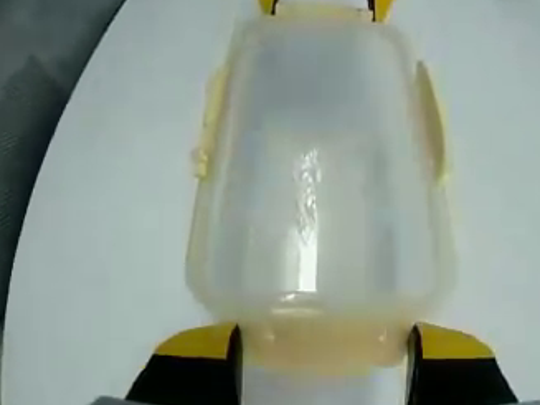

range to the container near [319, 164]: 205 mm
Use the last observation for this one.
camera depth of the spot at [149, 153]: 270 mm
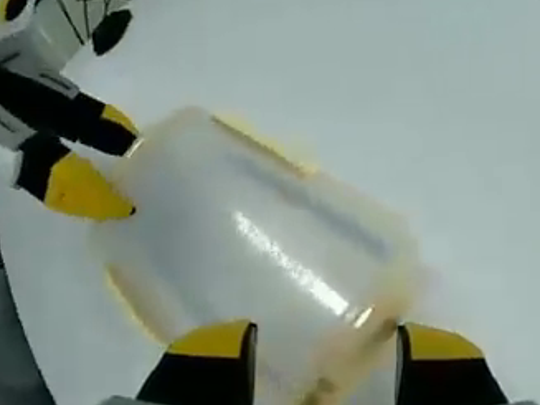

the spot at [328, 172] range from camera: 238 mm
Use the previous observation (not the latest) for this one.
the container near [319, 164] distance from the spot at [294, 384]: 142 mm
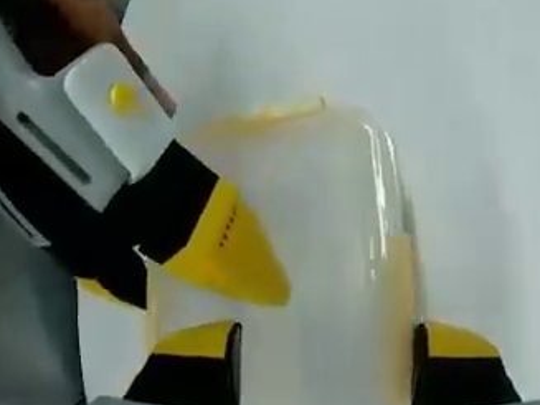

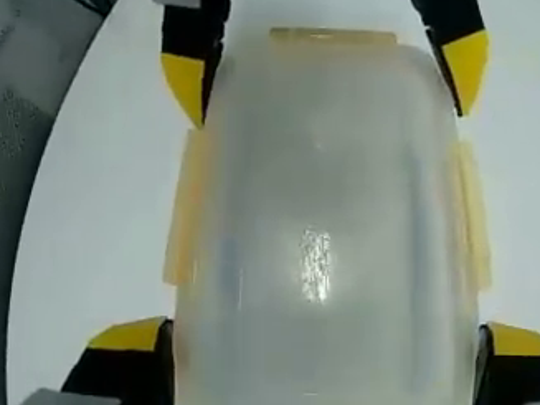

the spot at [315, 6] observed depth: 260 mm
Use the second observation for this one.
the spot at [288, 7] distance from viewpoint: 345 mm
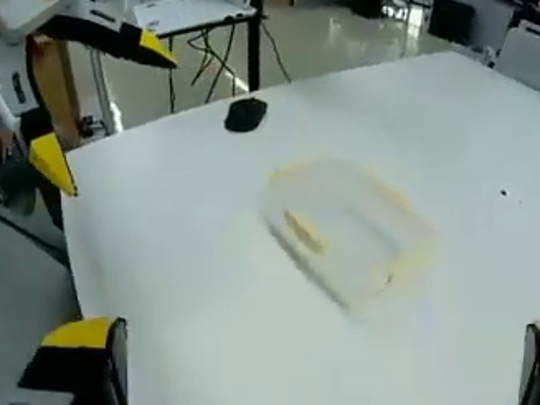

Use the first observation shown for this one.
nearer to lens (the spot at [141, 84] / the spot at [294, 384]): the spot at [294, 384]
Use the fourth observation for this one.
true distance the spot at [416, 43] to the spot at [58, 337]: 341 mm
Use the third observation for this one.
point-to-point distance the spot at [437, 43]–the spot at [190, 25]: 237 mm
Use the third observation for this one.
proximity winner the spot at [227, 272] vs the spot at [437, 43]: the spot at [227, 272]
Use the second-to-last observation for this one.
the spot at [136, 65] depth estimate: 257 mm
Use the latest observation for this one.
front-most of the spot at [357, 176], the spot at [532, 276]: the spot at [532, 276]
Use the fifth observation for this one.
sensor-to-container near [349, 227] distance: 430 mm
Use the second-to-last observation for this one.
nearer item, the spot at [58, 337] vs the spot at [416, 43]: the spot at [58, 337]
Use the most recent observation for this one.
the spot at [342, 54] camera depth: 2971 mm
